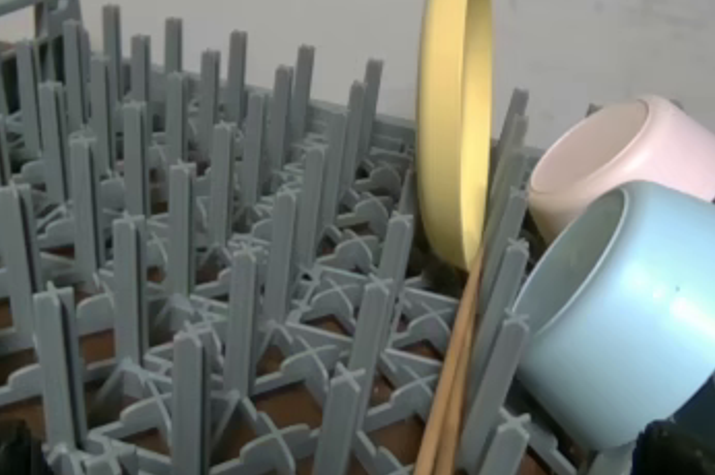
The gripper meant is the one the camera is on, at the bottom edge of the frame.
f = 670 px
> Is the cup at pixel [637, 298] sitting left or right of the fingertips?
I'd say right.
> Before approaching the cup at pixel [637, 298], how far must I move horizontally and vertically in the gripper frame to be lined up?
Go 4.4 in to the right and 2.2 in down.
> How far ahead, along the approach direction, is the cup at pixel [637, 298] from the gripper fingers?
5.2 in along the approach axis.
